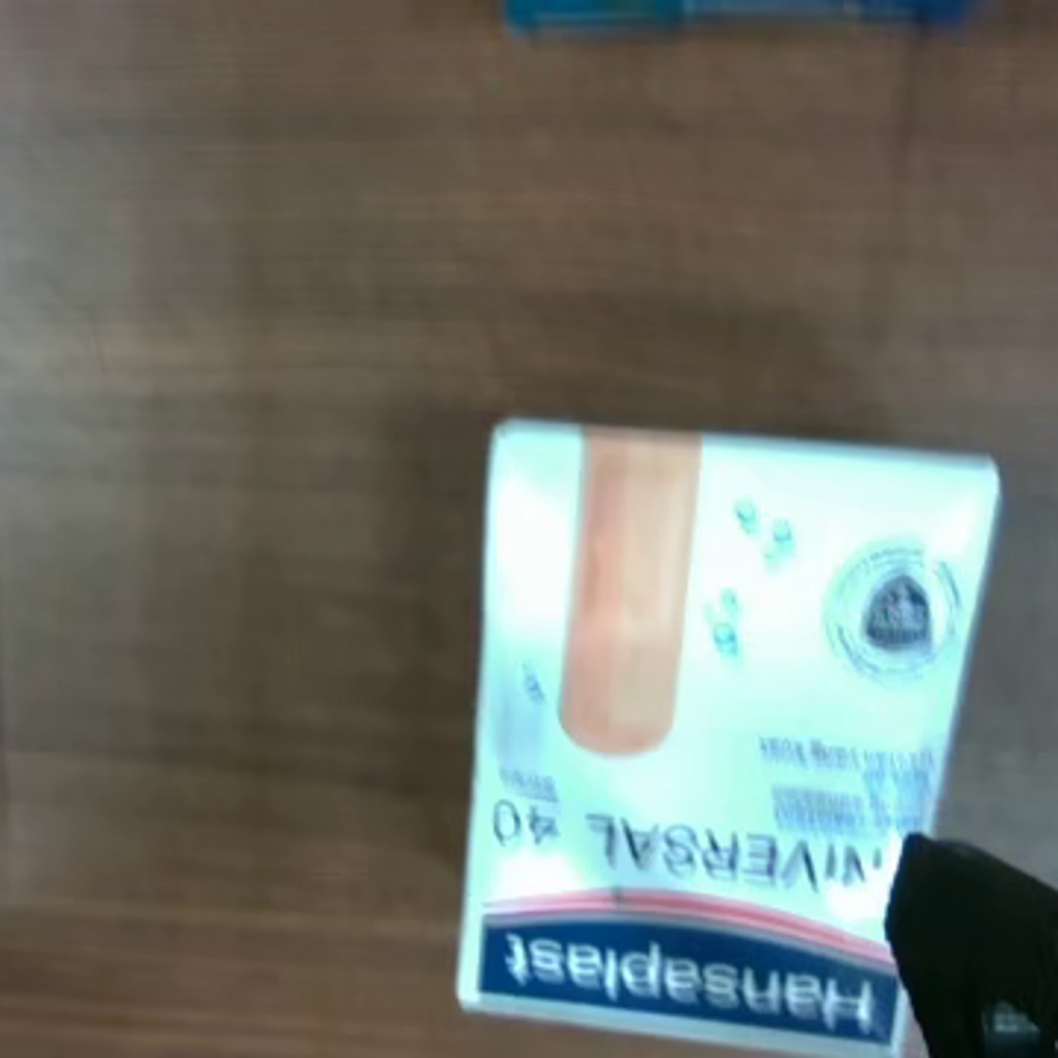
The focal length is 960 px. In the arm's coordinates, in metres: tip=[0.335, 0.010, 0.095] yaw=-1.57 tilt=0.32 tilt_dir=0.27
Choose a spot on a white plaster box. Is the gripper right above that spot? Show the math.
White plaster box: at (733, 733)
Going straight down, the gripper lands at: (496, 678)
Gap right in the image ≈ 0.040 m
Gap up in the image ≈ -0.008 m
Image right, in the arm's axes = (cos(yaw), sin(yaw)) = (cos(-1.57), sin(-1.57)) = (0.001, -1.000)
Image up, in the arm's axes = (-sin(yaw), cos(yaw)) = (1.000, 0.001)
Move = gap right * image right + gap up * image up = 0.040 * (0.001, -1.000) + (-0.008) * (1.000, 0.001) = (-0.008, -0.040) m
Target = tip + move = (0.335, 0.010) + (-0.008, -0.040) = (0.327, -0.030) m
Length of the move = sqrt((-0.008)^2 + (-0.040)^2) = 0.041 m
Lined up (within 0.02 m)? 0.041 >= 0.02, so no
